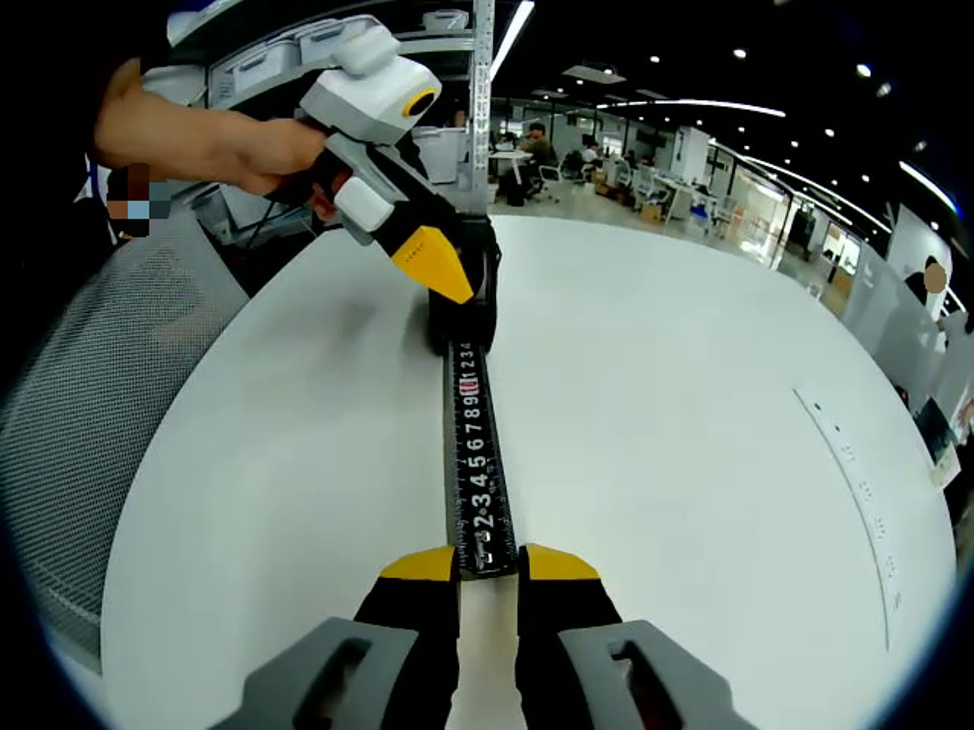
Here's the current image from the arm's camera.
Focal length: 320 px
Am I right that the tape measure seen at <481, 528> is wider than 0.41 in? yes
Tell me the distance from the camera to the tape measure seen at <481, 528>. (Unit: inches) 4.5 in
